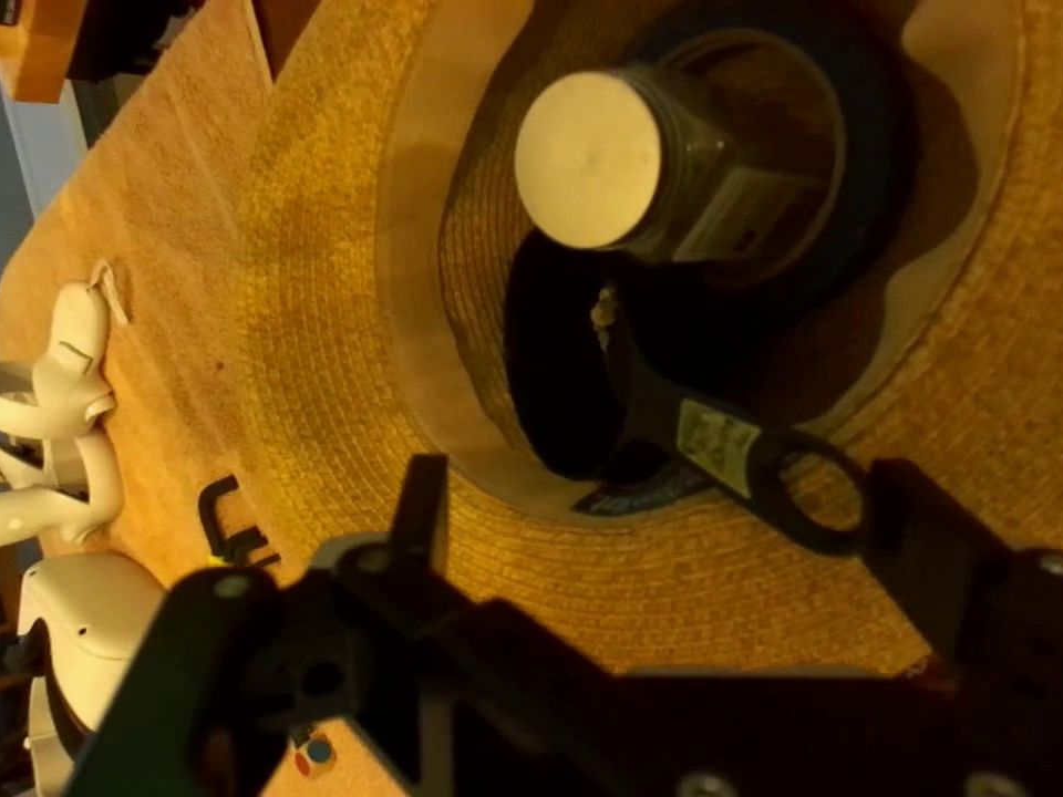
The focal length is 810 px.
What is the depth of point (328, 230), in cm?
28.8
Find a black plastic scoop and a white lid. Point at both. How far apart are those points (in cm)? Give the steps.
Black plastic scoop: at (579, 378), depth ≈ 30.0 cm
White lid: at (589, 136), depth ≈ 19.8 cm
Offset across the image ≈ 5.6 cm
Depth offset = 30.0 - 19.8 = 10.2 cm
Straight-line distance = √(offset across the image² + depth offset²) = √(5.6² + 10.2²) = 11.6 cm
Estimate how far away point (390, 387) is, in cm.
28.5
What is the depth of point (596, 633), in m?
0.216
